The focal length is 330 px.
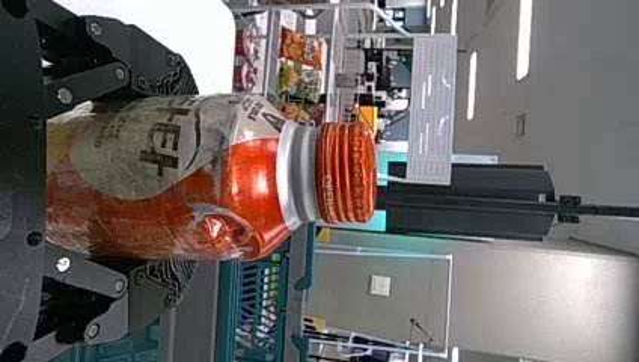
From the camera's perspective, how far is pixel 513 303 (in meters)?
2.054

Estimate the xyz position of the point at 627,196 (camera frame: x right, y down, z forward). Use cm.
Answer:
(206.1, 11.4, 216.4)

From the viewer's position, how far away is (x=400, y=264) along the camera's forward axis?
87.35 inches

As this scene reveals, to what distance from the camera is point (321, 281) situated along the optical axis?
2337 mm

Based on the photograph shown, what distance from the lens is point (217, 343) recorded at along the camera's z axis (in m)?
0.256

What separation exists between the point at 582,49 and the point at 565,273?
216.1 cm

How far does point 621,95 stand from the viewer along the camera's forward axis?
93.79 inches

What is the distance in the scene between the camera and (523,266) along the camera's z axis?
204.6 cm

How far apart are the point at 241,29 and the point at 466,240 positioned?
1844 millimetres

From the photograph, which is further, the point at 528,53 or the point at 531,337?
the point at 528,53

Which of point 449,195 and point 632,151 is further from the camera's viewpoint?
point 632,151

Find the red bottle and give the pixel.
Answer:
(256, 174)

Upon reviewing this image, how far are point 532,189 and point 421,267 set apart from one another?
0.979 m

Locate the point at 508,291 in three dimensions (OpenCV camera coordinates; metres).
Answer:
(1.203, 0.714, 2.061)

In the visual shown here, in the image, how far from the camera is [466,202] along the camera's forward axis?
141.3 centimetres

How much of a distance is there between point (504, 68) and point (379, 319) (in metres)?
4.037

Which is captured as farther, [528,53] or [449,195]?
[528,53]

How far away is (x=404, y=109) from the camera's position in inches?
358.57
